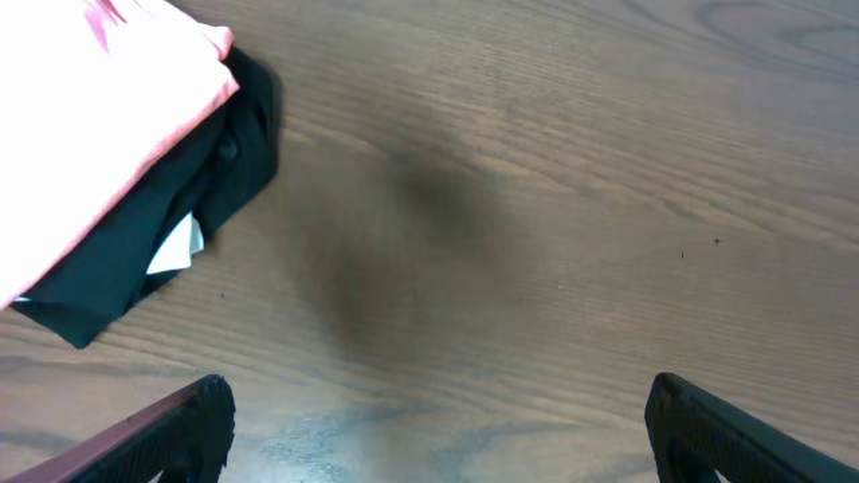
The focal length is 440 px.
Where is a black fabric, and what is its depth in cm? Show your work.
Location: (216, 168)
Edges: (61, 334), (275, 86)
Apparent size = √((275 - 61)² + (334 - 86)²) = 328 px
True size ≈ 21.0 cm
Distance = focal length · true size / apparent size = 440 · 21.0 / 328 = 28.2 cm
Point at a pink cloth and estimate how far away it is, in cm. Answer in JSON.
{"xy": [114, 79], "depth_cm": 21.5}
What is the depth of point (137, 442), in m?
0.066
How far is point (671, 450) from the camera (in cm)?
8.6
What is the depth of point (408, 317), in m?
0.315
